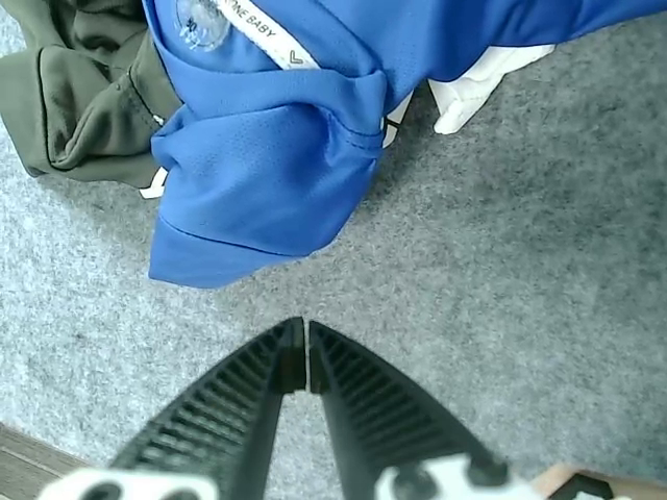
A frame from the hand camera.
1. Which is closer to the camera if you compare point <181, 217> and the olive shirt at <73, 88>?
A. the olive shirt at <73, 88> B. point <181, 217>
B
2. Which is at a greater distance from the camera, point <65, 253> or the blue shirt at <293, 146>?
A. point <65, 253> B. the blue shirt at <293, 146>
A
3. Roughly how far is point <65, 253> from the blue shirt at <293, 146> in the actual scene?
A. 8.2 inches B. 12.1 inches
A
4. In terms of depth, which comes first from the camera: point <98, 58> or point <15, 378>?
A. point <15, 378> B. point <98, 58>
B
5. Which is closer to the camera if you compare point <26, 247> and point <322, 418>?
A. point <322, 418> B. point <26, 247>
A
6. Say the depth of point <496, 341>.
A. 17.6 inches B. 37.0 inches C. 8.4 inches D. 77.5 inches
C
